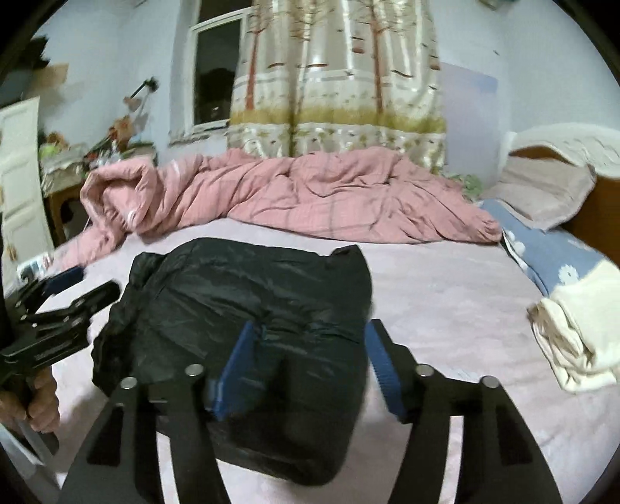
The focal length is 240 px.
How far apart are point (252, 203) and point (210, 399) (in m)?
0.669

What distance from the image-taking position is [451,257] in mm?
491

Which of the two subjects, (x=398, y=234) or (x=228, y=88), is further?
(x=228, y=88)

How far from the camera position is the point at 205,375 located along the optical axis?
72 mm

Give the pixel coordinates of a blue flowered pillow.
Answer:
(550, 251)

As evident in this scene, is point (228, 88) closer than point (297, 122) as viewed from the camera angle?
No

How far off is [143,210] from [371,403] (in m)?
0.651

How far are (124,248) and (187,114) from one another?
144.7cm

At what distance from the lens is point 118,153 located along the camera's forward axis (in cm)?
109.3

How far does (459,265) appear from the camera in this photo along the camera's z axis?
462 millimetres

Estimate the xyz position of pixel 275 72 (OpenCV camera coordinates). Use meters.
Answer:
(-0.171, -0.967, 0.925)

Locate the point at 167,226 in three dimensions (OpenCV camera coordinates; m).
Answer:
(-0.425, -0.105, 0.623)

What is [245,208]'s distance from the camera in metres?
0.686

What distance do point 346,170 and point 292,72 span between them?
2.489 feet

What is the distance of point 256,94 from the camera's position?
1.014 meters

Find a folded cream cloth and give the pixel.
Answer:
[577, 333]

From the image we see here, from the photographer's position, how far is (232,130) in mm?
1149

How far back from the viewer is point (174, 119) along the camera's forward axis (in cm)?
132.8

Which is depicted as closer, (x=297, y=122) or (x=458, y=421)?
(x=458, y=421)
